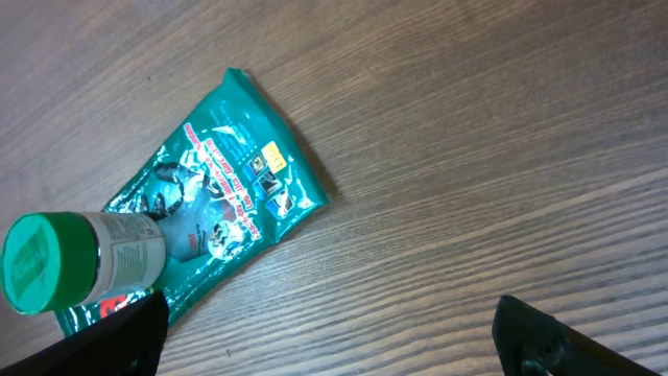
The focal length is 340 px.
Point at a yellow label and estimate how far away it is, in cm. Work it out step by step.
Location: (272, 155)
Edge pixels: (266, 144), (280, 170)
Apparent span = √((280 − 266)² + (170 − 144)²) = 30 px
Actual span ≈ 2.2 cm
Distance = focal length × actual span ÷ apparent span = 340 × 2.2 ÷ 30 = 24.9 cm
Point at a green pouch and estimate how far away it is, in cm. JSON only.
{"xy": [225, 187], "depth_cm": 25.8}
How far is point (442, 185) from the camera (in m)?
0.220
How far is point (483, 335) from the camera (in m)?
0.204
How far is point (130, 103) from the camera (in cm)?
32.8
